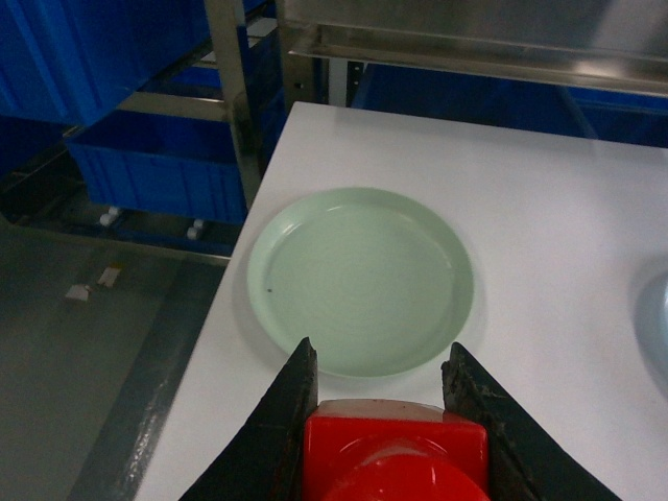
Would the pale green plate go between two walls 300 millimetres apart?
yes
At what distance from the camera does the white table appear?
391 millimetres
